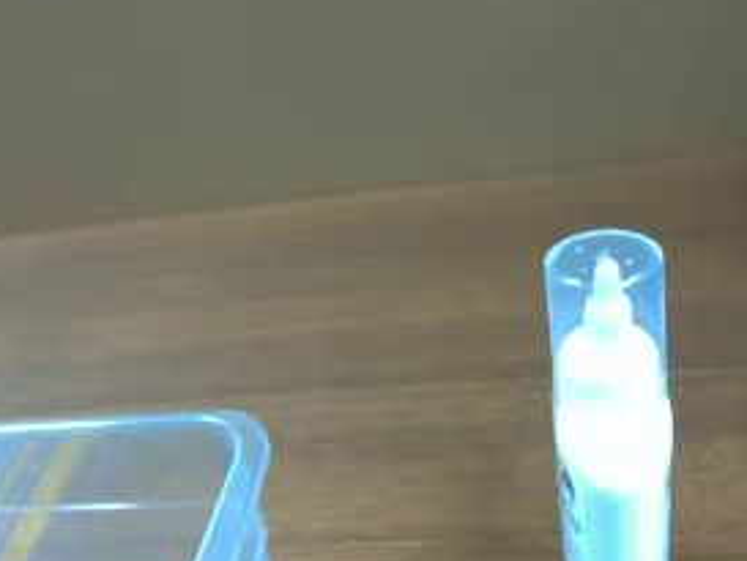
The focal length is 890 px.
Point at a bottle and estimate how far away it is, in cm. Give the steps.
Location: (606, 264)
Endpoints: (560, 459), (672, 453)
Size in the image = sqrt((672 - 560)**2 + (459 - 453)**2) = 112 px
Actual size ~ 2.8 cm
Distance from the camera = focal length * actual size / size in the image = 890 * 2.8 / 112 = 22.2 cm
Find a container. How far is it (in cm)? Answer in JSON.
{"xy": [83, 518], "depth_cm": 29.6}
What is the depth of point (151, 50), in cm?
57.5
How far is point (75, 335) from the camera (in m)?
0.522
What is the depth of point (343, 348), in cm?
45.9
